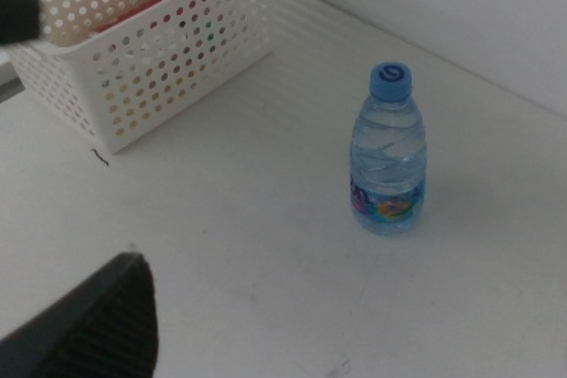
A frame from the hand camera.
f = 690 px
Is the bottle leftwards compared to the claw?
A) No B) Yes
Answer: A
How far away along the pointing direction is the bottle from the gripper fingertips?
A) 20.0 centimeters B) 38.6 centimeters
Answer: B
